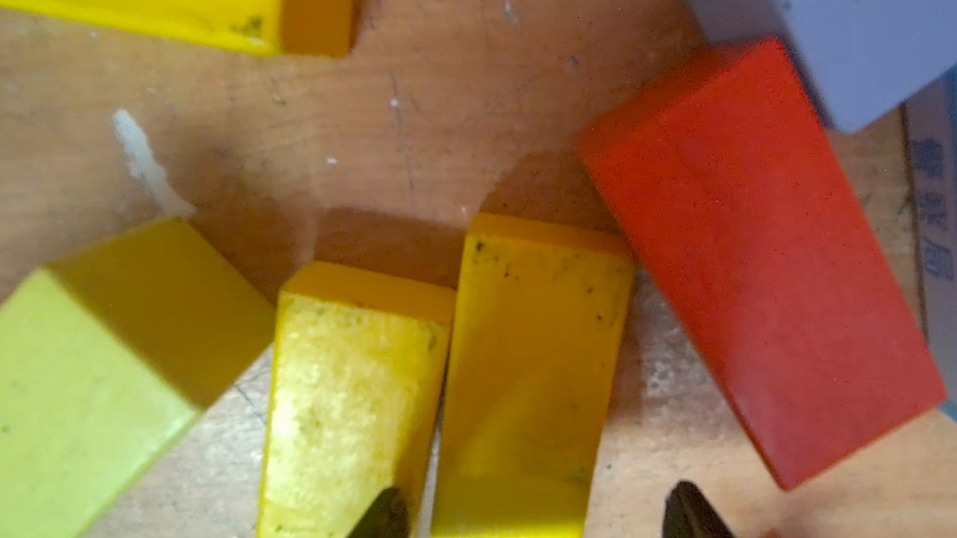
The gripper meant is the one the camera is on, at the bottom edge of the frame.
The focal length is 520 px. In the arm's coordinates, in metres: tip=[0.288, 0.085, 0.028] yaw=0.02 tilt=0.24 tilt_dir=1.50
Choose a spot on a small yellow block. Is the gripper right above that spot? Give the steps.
Small yellow block: at (360, 325)
Where the gripper would land: (546, 497)
Offset right in the picture ≈ -0.032 m
Offset up in the picture ≈ 0.034 m
Picture right, in the arm's axes = (cos(yaw), sin(yaw)) = (cos(0.02), sin(0.02)) = (1.000, 0.020)
Picture up, in the arm's axes = (-sin(yaw), cos(yaw)) = (-0.020, 1.000)
Move = offset right × picture right + offset up × picture up = -0.032 × (1.000, 0.020) + 0.034 × (-0.020, 1.000) = (-0.033, 0.033) m
Goal = tip + move = (0.288, 0.085) + (-0.033, 0.033) = (0.255, 0.118) m
Length of the move = √((-0.033)² + 0.033²) = 0.047 m
Lined up (within 0.02 m)? 0.047 ≥ 0.02, so no
